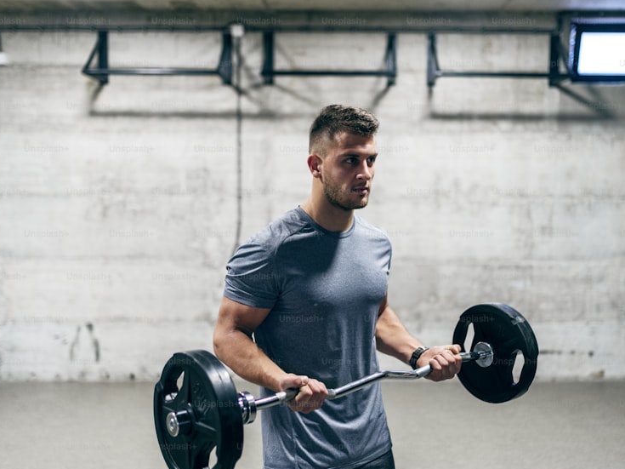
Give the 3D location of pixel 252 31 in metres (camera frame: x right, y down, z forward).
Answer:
(-0.41, -1.42, 4.72)

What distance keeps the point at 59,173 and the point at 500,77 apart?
3189 millimetres

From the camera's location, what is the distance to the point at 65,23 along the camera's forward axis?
478 cm

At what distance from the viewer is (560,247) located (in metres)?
4.75

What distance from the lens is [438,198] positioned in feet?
15.6

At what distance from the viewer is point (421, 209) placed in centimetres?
477

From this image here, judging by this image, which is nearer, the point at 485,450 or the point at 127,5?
the point at 485,450

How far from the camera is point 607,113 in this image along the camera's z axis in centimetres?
468

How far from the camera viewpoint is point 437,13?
4.66 m

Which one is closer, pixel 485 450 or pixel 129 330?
pixel 485 450

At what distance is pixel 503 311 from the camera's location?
1841 millimetres

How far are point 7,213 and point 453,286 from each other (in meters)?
3.25

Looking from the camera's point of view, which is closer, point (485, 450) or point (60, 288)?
point (485, 450)

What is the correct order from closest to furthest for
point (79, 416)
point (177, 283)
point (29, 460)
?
1. point (29, 460)
2. point (79, 416)
3. point (177, 283)

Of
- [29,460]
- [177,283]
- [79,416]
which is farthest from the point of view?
[177,283]

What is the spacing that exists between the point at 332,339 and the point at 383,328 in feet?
1.05

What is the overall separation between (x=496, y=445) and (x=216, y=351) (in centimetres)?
242

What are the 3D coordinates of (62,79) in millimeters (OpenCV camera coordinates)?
(-1755, -1087, 4812)

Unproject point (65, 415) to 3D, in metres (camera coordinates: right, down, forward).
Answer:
(-1.51, 1.10, 4.13)

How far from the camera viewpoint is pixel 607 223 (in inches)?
186

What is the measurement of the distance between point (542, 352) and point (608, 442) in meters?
1.30

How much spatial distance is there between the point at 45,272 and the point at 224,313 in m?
3.75

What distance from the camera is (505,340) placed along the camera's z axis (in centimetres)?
183
